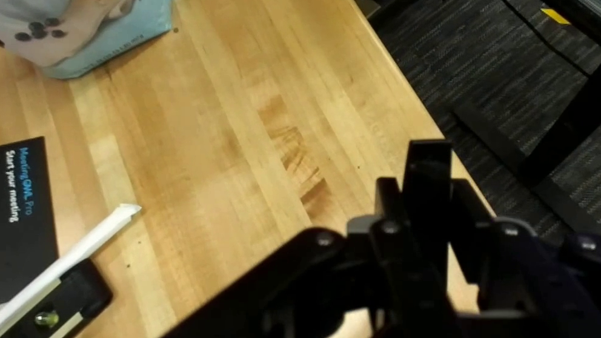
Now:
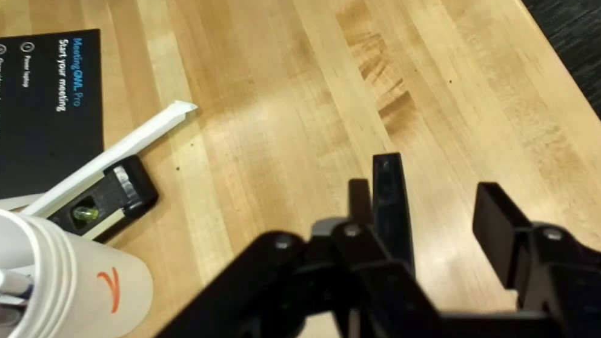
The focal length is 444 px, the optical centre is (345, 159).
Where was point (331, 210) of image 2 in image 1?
hidden
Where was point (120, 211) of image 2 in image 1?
[78, 314]
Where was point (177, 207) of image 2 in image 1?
[131, 302]
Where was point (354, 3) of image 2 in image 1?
[273, 99]
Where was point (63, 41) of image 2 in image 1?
[10, 152]
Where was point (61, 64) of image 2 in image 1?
[10, 175]
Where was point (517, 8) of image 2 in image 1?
[409, 96]
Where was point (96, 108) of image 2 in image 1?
[47, 214]
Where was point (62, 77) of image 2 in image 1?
[12, 188]
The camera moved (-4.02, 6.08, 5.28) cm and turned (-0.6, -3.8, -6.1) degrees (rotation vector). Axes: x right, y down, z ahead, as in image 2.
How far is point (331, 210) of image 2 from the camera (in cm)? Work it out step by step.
Match in image 1: hidden, so can't triangulate
Depth ≈ 30.7 cm
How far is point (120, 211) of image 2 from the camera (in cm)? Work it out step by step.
Match in image 1: (78, 314)
Lens distortion: small
With the camera's turn undone = (78, 314) rotated by (0.6, 3.8, 6.1) degrees = (103, 277)
Parallax in y = 277 - 211 = 66 px
Pixels from centre = 277 - 159 = 118 px
Depth = (focal length × move down - pixels from centre × move ahead) / parallax = (444 × 6.08 - 118 × 5.28) / 66 = (2699.52 - 623.04) / 66 = 2076.48 / 66 = 31.5 cm
